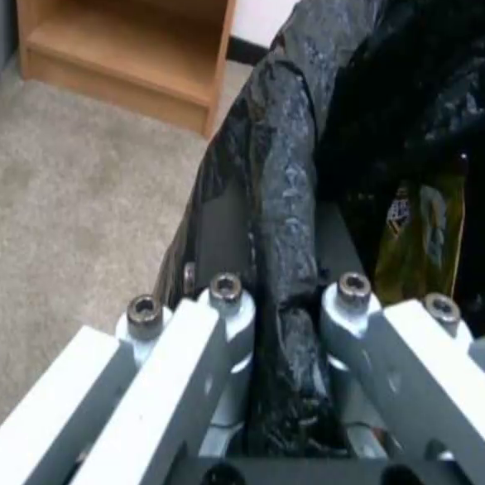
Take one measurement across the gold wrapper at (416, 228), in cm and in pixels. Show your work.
Real size: about 3.8 cm
Edge pixels: (385, 225), (462, 234)
Size in the image = sqrt((462 - 385)^2 + (234 - 225)^2) = 78 px
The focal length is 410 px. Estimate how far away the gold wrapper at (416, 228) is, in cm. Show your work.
Distance = focal length * real size / size in the image = 410 * 3.8 / 78 = 20.0 cm
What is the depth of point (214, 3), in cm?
101.7
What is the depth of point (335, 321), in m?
0.088
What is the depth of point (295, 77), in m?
0.117
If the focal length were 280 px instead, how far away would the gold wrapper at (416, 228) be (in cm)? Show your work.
Distance = focal length * real size / size in the image = 280 * 3.8 / 78 = 13.6 cm
